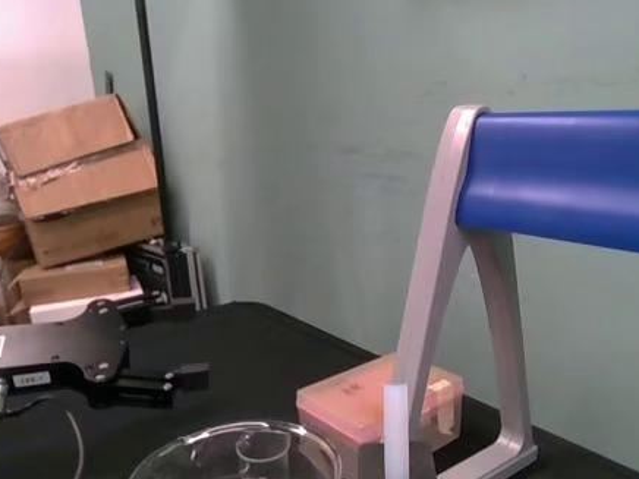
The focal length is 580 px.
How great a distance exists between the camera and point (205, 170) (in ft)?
5.431

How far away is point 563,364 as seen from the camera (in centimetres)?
77.4

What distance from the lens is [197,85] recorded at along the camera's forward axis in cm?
159.4

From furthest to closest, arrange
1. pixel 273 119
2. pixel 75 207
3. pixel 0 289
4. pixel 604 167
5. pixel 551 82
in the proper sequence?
pixel 0 289, pixel 75 207, pixel 273 119, pixel 551 82, pixel 604 167

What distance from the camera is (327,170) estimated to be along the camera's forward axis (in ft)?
3.805

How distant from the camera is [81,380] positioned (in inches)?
15.02

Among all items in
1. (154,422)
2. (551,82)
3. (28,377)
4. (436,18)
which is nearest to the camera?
(28,377)

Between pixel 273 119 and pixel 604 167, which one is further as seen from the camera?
pixel 273 119

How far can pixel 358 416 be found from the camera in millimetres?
428

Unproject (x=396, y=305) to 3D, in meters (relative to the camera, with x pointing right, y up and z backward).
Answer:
(0.143, -0.122, -1.057)

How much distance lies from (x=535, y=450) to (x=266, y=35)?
1055 mm

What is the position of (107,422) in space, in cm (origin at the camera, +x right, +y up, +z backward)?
(-19.8, -17.3, -55.1)

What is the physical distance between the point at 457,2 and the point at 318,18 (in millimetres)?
349

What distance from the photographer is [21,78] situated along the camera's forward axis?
7.741ft

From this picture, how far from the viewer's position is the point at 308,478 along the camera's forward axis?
0.960ft

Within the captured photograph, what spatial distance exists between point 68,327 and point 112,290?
1.370m

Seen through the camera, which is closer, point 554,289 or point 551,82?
point 551,82

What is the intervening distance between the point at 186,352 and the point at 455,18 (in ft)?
1.929

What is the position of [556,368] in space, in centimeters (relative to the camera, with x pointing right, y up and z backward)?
(33.3, -18.2, -78.6)

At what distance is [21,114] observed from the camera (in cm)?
238.2

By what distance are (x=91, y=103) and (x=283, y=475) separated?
5.499 ft

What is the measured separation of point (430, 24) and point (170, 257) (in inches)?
27.94

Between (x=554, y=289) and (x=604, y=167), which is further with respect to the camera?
(x=554, y=289)
